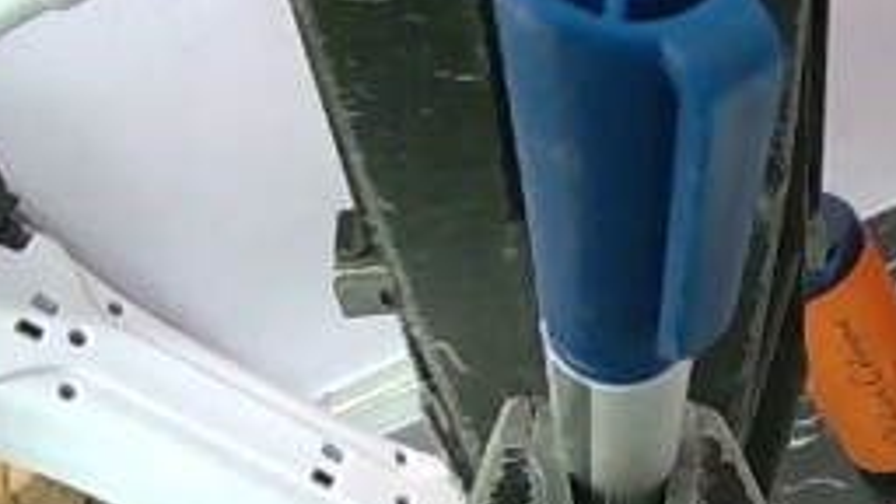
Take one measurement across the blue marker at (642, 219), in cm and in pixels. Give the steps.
True size ≈ 1.4 cm
Opposite edges: (531, 236), (753, 204)
Size in the image = √((753 - 531)² + (236 - 204)²) = 224 px
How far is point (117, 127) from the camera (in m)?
0.732
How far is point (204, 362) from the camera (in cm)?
45.7
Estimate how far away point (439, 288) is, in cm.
16.7
